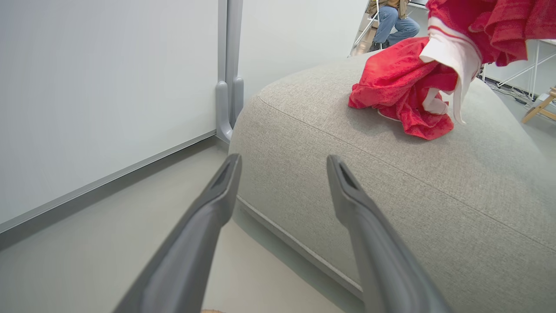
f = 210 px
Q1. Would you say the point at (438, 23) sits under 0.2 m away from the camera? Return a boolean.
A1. false

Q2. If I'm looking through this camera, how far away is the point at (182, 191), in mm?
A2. about 569 mm

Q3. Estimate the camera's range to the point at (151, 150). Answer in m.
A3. about 0.537 m

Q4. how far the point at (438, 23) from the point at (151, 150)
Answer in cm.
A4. about 61.8 cm

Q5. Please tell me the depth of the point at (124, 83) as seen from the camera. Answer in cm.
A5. about 41.2 cm

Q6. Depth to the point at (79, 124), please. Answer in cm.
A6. about 37.9 cm

